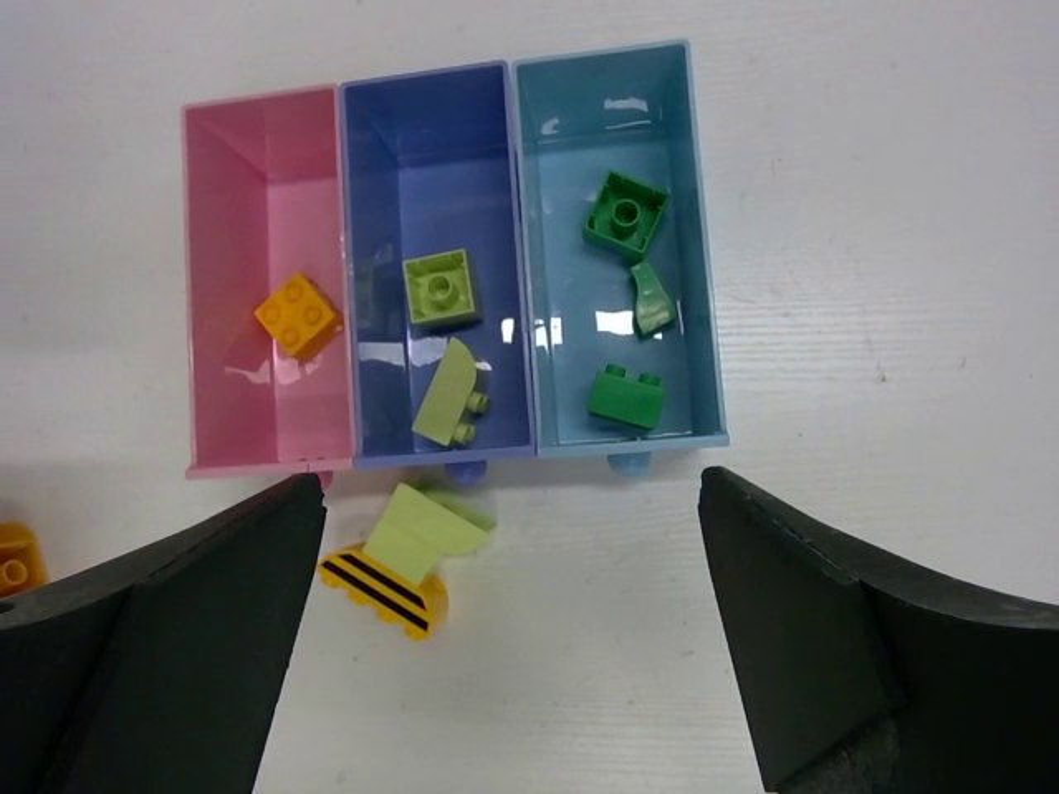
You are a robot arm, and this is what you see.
Query: Mirror this picture across its vertical midline: is the yellow brick at (x=300, y=318) now right or left of centre?
Result: Right
Query: If a marble started at the pink bin at (x=270, y=414) and rolled straight toward the left edge of the photo, would it cross the photo's centre line?
Result: No
